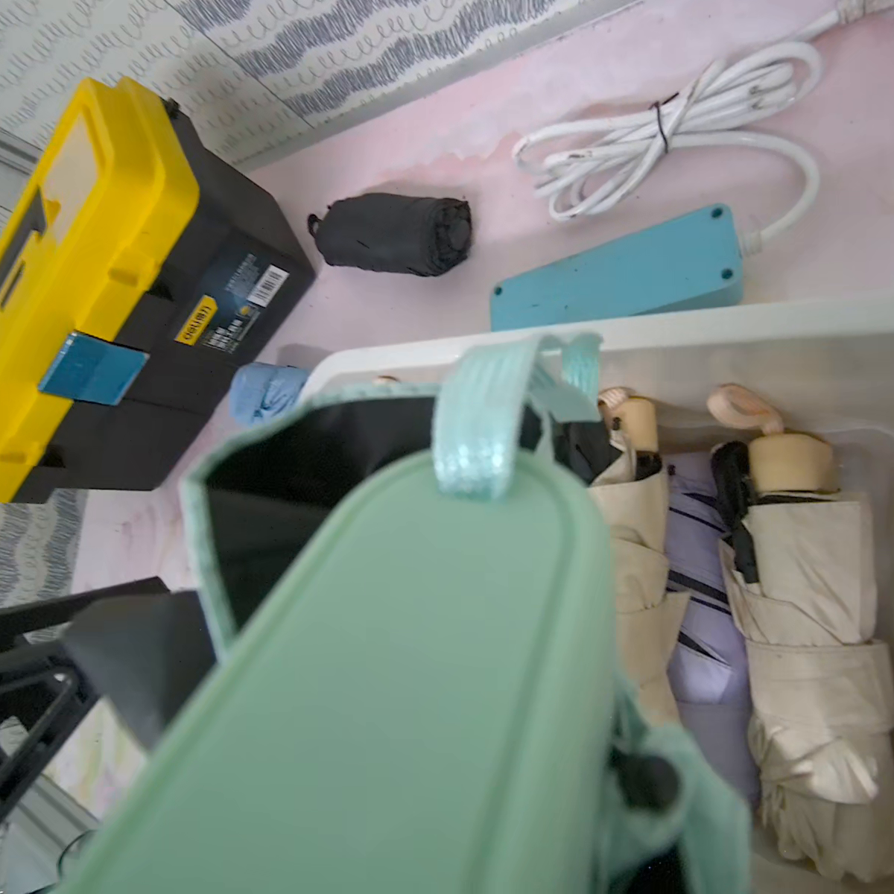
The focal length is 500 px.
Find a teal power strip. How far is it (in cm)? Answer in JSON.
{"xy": [675, 265], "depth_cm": 29.3}
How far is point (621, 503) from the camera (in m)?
0.21
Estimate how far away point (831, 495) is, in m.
0.22
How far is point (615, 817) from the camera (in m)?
0.06
